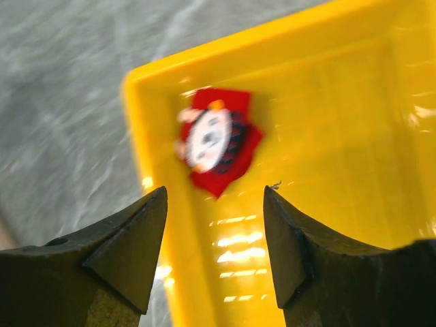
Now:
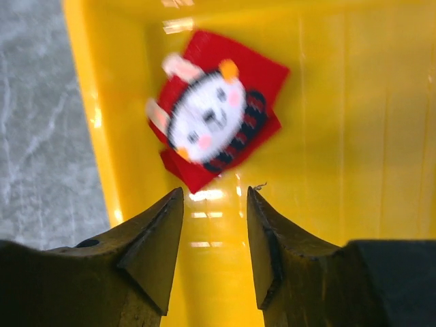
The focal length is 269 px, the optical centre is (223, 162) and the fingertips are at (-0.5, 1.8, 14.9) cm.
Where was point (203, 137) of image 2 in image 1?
[207, 152]
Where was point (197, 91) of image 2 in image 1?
[200, 125]
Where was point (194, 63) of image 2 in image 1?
[196, 108]
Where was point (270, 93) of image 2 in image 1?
[243, 109]
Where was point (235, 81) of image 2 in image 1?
[222, 111]
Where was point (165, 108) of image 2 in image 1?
[182, 142]
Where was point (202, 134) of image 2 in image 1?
[207, 151]
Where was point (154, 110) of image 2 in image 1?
[176, 146]
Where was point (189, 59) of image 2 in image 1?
[193, 107]
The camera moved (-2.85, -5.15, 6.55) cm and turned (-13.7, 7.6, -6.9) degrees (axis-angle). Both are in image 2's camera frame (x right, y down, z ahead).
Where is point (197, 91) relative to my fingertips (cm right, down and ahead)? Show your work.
Same point in image 1: (200, 125)
Lens distortion: small
Corrected for the turn = (200, 125) rotated by (13.7, -7.6, 6.9) degrees = (170, 49)
Disparity in y = 49 − 91 = -42 px
Pixels from centre = 49 − 162 = -113 px
Depth = (focal length × move down − pixels from centre × move ahead) ÷ disparity = (269 × (-5.15) − (-113) × 6.55) ÷ (-42) = (-1385.35 − (-740.15)) ÷ (-42) = -645.2 ÷ (-42) = 15.4 cm
Right of the camera = (x − centre x) × depth ÷ focal length = (197 − 223) × 15.4 ÷ 269 = -1.5 cm
Down from the camera = (y − centre y) × depth ÷ focal length = (91 − 162) × 15.4 ÷ 269 = -4.1 cm
From the fingertips = (right, down, depth) − fingertips = (-1.5, -4.1, 15.4) − (-0.5, 1.8, 14.9) = (-1.0, -5.9, 0.5) cm
Between the fingers? no
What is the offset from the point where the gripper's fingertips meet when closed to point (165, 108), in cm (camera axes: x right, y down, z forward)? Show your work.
Same point in image 1: (182, 142)
Lens distortion: small
Corrected for the turn = (182, 142) rotated by (13.7, -7.6, 6.9) degrees = (148, 66)
Disparity in y = 66 − 108 = -42 px
Pixels from centre = 66 − 162 = -96 px
Depth = (focal length × move down − pixels from centre × move ahead) ÷ disparity = (269 × (-5.15) − (-96) × 6.55) ÷ (-42) = (-1385.35 − (-628.8)) ÷ (-42) = -756.55 ÷ (-42) = 18.0 cm
Right of the camera = (x − centre x) × depth ÷ focal length = (165 − 223) × 18.0 ÷ 269 = -3.9 cm
Down from the camera = (y − centre y) × depth ÷ focal length = (108 − 162) × 18.0 ÷ 269 = -3.6 cm
From the fingertips = (right, down, depth) − fingertips = (-3.9, -3.6, 18.0) − (-0.5, 1.8, 14.9) = (-3.4, -5.4, 3.1) cm
Between the fingers? no
